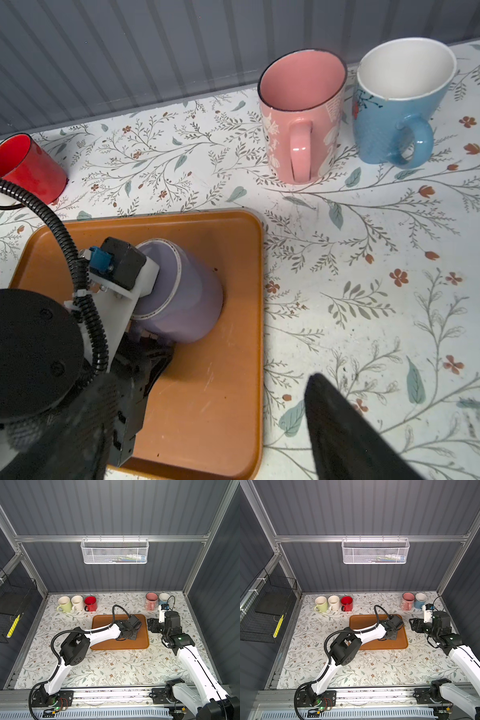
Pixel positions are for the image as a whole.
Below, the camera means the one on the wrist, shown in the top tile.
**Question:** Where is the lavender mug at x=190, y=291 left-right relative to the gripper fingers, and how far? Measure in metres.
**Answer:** My estimate is 0.017 m to the left.

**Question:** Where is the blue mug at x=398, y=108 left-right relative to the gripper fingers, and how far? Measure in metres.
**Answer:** My estimate is 0.177 m to the right.

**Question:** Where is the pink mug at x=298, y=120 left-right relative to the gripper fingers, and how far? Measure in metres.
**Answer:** My estimate is 0.087 m to the right.

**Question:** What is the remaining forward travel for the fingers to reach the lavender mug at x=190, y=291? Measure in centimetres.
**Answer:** 14.1 cm in the pointing direction.

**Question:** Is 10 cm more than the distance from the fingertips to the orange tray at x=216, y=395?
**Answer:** No

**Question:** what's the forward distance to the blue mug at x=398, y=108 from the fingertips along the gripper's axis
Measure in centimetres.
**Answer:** Roughly 20.8 cm.

